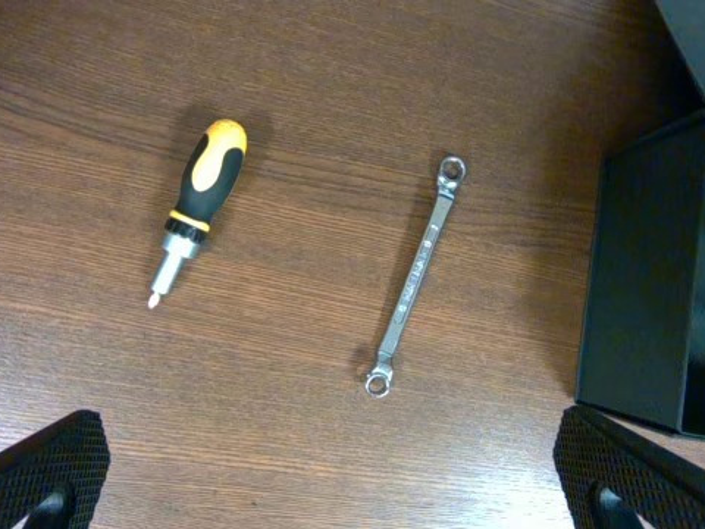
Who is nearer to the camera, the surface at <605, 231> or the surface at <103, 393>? the surface at <103, 393>
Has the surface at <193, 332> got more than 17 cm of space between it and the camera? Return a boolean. true
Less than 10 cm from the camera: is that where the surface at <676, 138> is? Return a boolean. false
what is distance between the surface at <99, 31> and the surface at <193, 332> 19.9 cm
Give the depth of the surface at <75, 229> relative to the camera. 28.2 cm
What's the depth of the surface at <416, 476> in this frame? 31.2 cm
